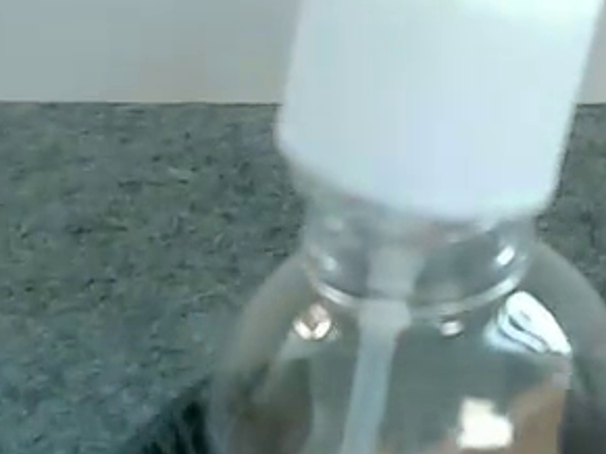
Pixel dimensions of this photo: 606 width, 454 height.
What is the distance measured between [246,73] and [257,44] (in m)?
0.013

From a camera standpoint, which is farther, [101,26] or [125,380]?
[101,26]

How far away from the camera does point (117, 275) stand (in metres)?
0.278

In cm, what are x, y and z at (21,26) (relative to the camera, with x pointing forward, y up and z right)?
(33.6, 6.9, -9.5)

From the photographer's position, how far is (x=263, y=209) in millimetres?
294

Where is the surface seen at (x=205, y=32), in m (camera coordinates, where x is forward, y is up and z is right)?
(0.326, 0.067, -0.033)

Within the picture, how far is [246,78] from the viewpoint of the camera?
0.336m

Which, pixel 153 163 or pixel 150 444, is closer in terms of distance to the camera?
pixel 150 444

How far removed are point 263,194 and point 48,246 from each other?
0.064 metres

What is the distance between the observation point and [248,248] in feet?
0.921

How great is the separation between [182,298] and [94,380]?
3.3 centimetres

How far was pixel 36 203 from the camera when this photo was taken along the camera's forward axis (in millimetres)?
308

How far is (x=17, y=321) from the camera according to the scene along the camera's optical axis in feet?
0.880

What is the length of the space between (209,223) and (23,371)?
2.66 inches

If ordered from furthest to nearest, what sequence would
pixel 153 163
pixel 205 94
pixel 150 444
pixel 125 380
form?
1. pixel 205 94
2. pixel 153 163
3. pixel 125 380
4. pixel 150 444

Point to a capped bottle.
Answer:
(417, 380)

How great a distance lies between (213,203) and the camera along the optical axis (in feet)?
0.978

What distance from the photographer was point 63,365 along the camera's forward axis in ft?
0.833
